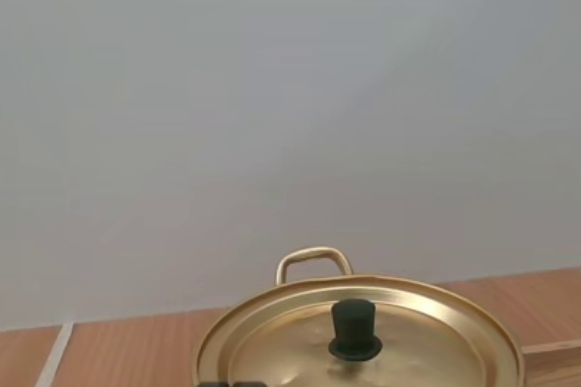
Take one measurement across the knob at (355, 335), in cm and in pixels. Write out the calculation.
True size: about 3.2 cm
Opposite edges: (355, 298), (355, 361)
Apparent size = 361 - 298 = 63 px
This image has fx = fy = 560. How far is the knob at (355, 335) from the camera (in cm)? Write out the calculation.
Depth = focal length * true size / apparent size = 560 * 3.2 / 63 = 28.4 cm
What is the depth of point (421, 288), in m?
0.350
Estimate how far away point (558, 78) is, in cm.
44.5
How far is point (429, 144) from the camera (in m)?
0.457
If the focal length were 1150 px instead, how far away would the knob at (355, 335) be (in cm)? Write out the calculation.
Depth = focal length * true size / apparent size = 1150 * 3.2 / 63 = 58.4 cm
